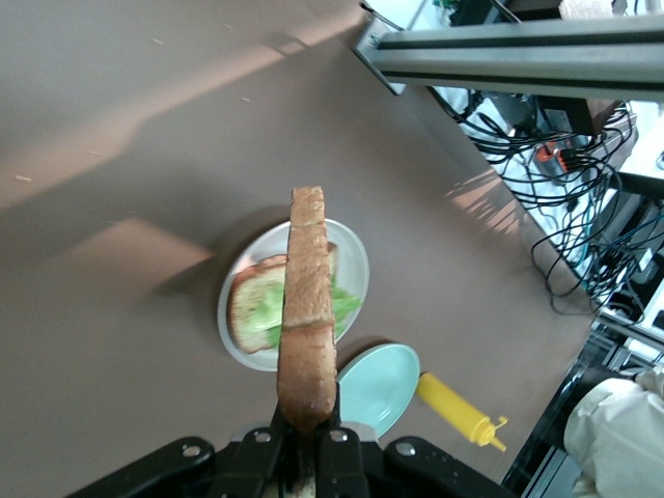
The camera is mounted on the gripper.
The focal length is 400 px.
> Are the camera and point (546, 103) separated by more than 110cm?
no
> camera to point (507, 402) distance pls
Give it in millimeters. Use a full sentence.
Point (507, 402) has a depth from the camera of 1091mm.
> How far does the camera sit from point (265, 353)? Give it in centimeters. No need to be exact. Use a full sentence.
Point (265, 353) appears at a camera distance of 50cm.
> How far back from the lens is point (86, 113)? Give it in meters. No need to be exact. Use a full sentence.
From the viewpoint of this photo, point (86, 113) is 0.32m away.
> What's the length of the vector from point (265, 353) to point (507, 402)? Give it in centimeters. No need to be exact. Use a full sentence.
A string stretched from point (265, 353) to point (507, 402) would measure 86cm.
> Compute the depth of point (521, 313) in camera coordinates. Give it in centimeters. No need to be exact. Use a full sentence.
The range from the camera to point (521, 313) is 93cm.
